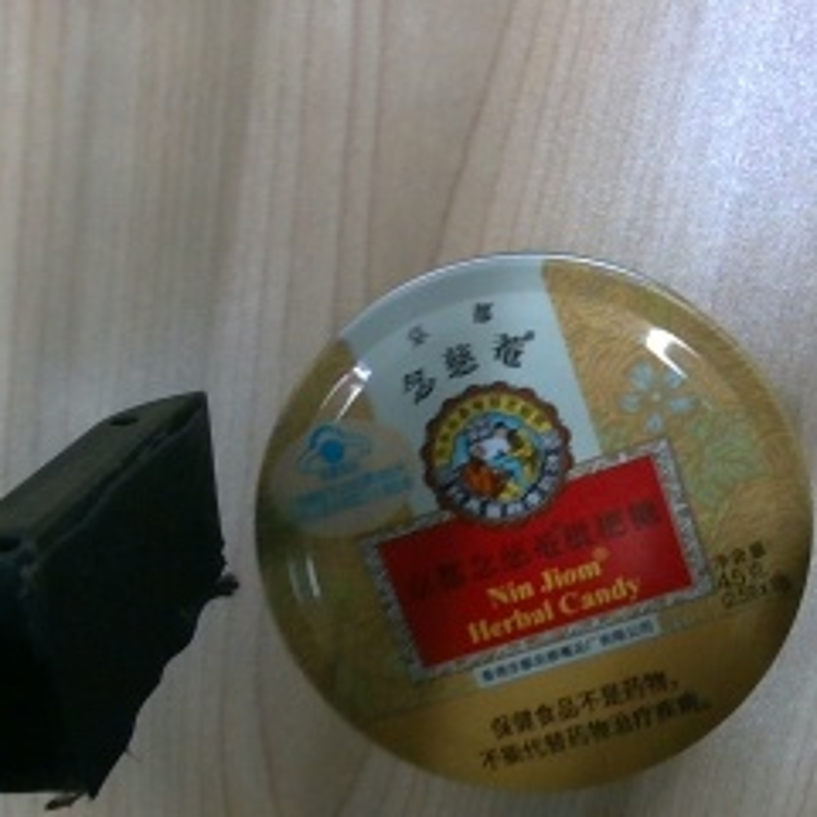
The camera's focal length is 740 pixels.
Q1. How far does the round candy tin at (532, 512) lie from the point of view of this shot?
A: 10.1 inches
B: 17.1 inches
C: 6.0 inches
D: 3.6 inches
A1. D

Q2. Wider than 1.1 inches? I mean the round candy tin at (532, 512).
A: Yes
B: No
A2. A

